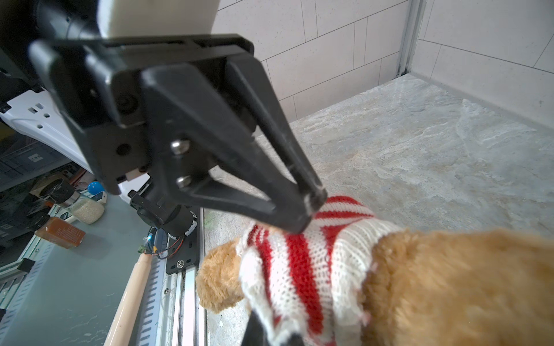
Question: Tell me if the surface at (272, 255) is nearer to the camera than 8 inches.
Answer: Yes.

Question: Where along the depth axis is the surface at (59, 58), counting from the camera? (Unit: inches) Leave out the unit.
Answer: 2.5

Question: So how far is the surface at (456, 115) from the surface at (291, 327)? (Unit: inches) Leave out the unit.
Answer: 24.4

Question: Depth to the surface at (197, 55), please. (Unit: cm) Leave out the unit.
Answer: 8.1

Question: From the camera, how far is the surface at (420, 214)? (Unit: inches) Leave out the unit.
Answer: 13.5

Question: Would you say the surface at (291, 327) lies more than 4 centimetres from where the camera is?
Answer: Yes.

